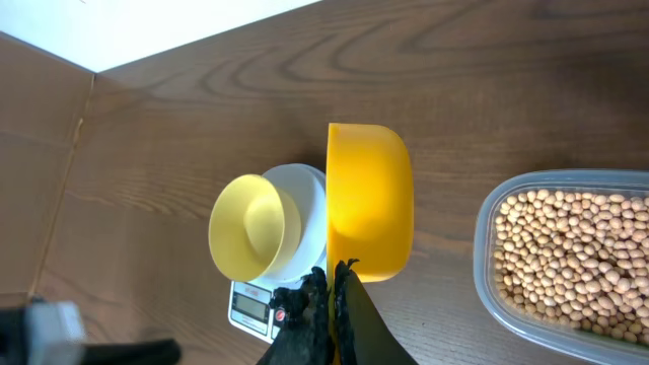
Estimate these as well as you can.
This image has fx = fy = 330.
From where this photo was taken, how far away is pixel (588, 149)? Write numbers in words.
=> twenty-eight centimetres
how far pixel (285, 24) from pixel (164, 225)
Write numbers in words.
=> forty centimetres
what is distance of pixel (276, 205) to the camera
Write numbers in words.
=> forty centimetres
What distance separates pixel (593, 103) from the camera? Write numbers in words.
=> twenty-nine centimetres
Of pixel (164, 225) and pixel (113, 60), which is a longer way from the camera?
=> pixel (113, 60)
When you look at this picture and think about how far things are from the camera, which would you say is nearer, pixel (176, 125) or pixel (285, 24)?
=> pixel (285, 24)
